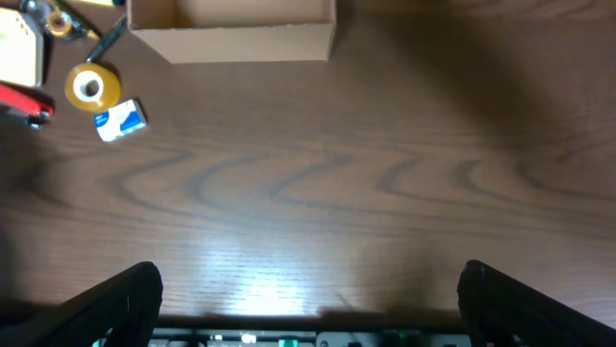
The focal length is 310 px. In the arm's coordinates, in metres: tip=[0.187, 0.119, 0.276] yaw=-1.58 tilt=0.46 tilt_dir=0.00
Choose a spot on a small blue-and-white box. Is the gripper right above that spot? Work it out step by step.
Small blue-and-white box: at (120, 120)
Going straight down, the gripper lands at: (307, 208)
Offset right in the image ≈ -0.222 m
Offset up in the image ≈ 0.104 m
Image right, in the arm's axes = (cos(yaw), sin(yaw)) = (cos(-1.58), sin(-1.58)) = (-0.009, -1.000)
Image up, in the arm's axes = (-sin(yaw), cos(yaw)) = (1.000, -0.009)
Move = offset right × image right + offset up × image up = -0.222 × (-0.009, -1.000) + 0.104 × (1.000, -0.009) = (0.106, 0.221) m
Goal = tip + move = (0.187, 0.119) + (0.106, 0.221) = (0.293, 0.340) m
Length of the move = √(0.106² + 0.221²) = 0.245 m
Lined up (within 0.02 m)? 0.245 ≥ 0.02, so no
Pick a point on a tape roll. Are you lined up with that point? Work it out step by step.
Tape roll: at (92, 91)
Going straight down, the gripper lands at: (307, 208)
Offset right in the image ≈ -0.263 m
Offset up in the image ≈ 0.142 m
Image right, in the arm's axes = (cos(yaw), sin(yaw)) = (cos(-1.58), sin(-1.58)) = (-0.009, -1.000)
Image up, in the arm's axes = (-sin(yaw), cos(yaw)) = (1.000, -0.009)
Move = offset right × image right + offset up × image up = -0.263 × (-0.009, -1.000) + 0.142 × (1.000, -0.009) = (0.144, 0.262) m
Goal = tip + move = (0.187, 0.119) + (0.144, 0.262) = (0.331, 0.381) m
Length of the move = √(0.144² + 0.262²) = 0.299 m
Lined up (within 0.02 m)? 0.299 ≥ 0.02, so no
